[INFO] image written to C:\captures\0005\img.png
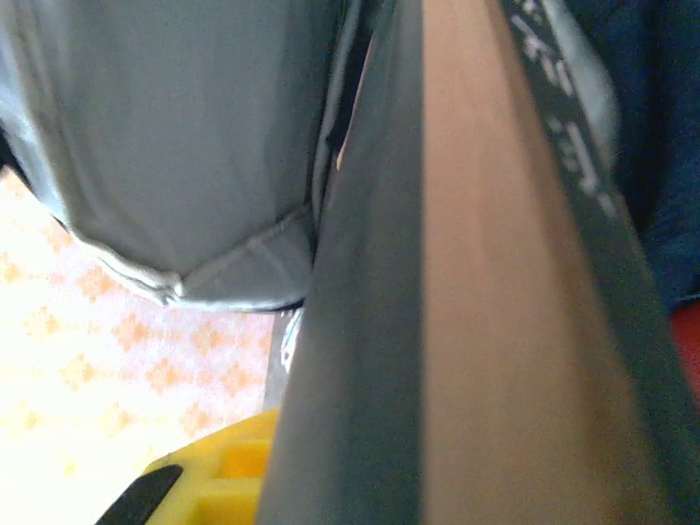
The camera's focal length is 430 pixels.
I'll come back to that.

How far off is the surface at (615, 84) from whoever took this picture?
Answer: 199 millimetres
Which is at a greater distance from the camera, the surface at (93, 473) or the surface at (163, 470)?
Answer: the surface at (93, 473)
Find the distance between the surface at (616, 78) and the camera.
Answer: 199 millimetres
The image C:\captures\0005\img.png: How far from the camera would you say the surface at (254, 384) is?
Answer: 789 millimetres
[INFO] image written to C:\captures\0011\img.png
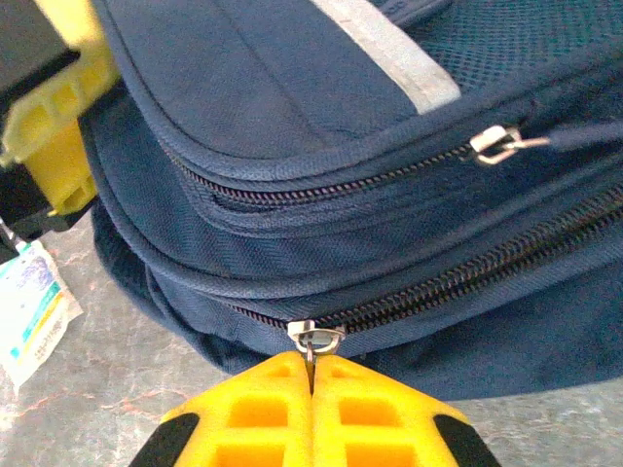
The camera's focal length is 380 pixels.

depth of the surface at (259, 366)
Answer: 81 millimetres
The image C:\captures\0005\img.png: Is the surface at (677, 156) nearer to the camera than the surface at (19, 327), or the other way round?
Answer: the surface at (677, 156)
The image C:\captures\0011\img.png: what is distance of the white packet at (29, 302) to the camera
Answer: 352 millimetres
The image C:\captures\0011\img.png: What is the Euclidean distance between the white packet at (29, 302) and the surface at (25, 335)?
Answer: 30 millimetres
